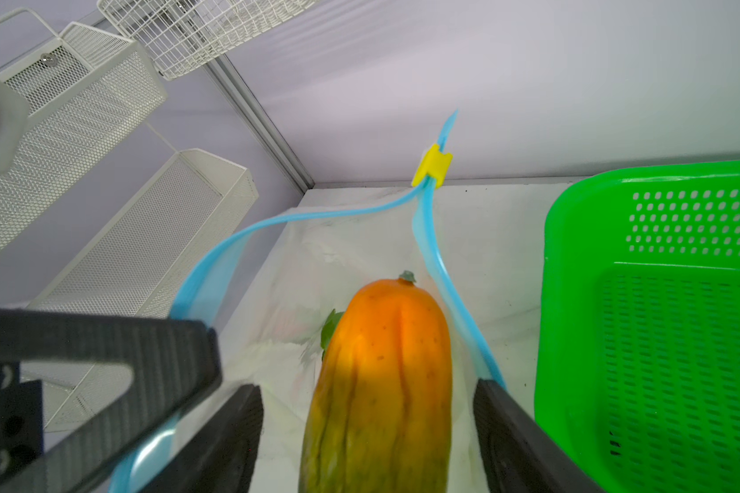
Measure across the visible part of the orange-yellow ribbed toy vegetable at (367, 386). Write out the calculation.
Physical size ≈ 4.1 cm
Opposite edges: (316, 385), (451, 388)
Size in the image = √((451 - 316)² + (388 - 385)²) = 135 px
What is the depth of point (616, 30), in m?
0.285
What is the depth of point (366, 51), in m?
0.413
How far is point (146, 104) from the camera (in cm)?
34.2
